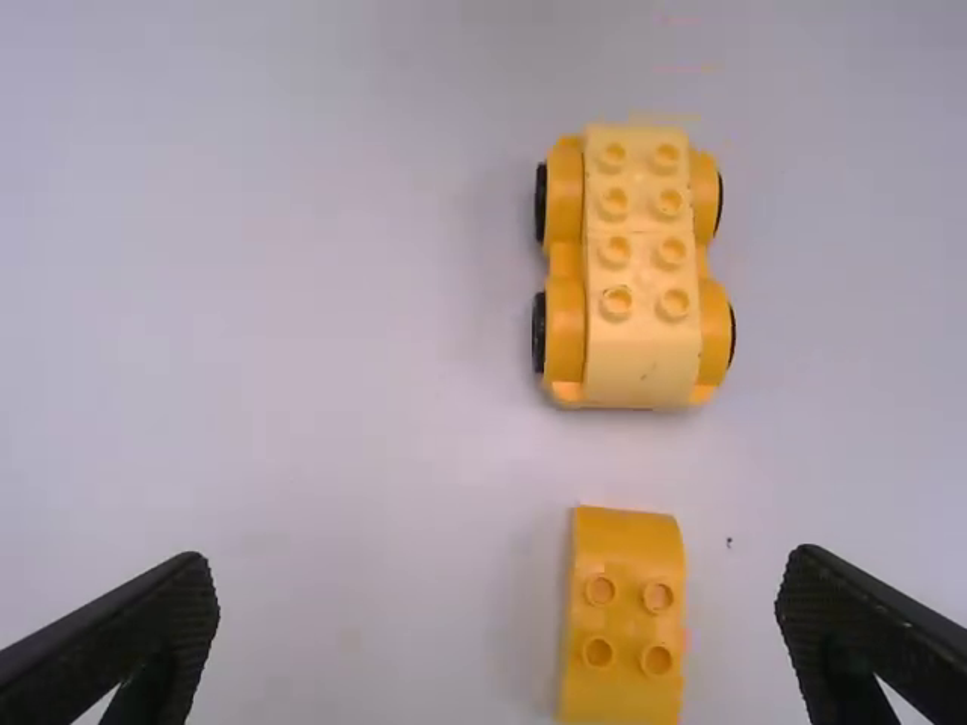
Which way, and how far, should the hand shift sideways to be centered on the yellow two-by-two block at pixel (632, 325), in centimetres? 3.8 centimetres right.
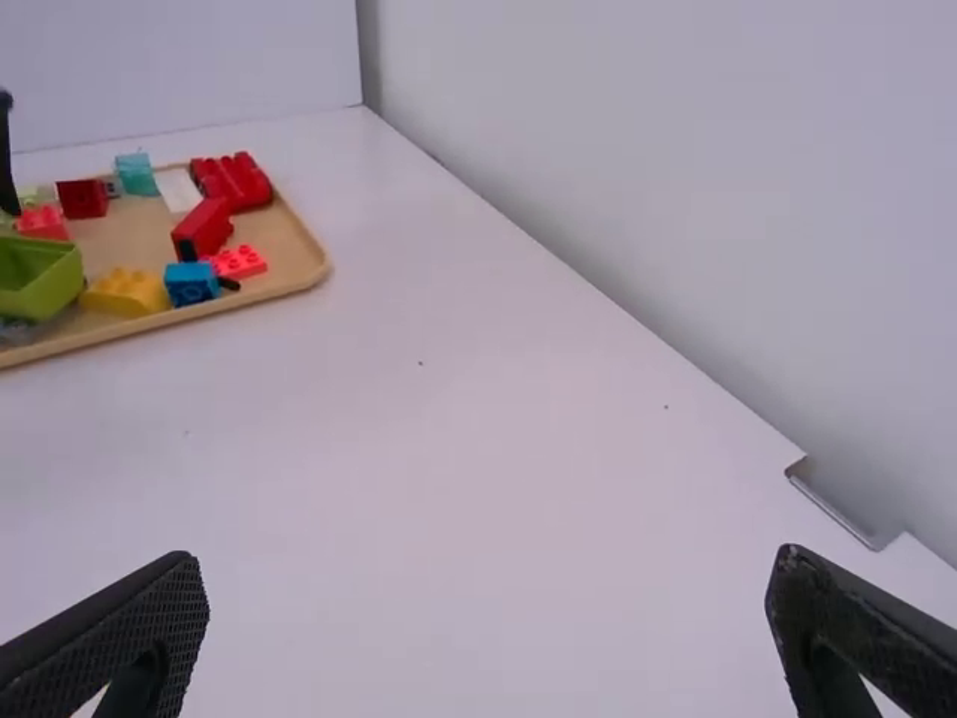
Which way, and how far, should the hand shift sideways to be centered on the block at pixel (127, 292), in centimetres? 26.1 centimetres left.
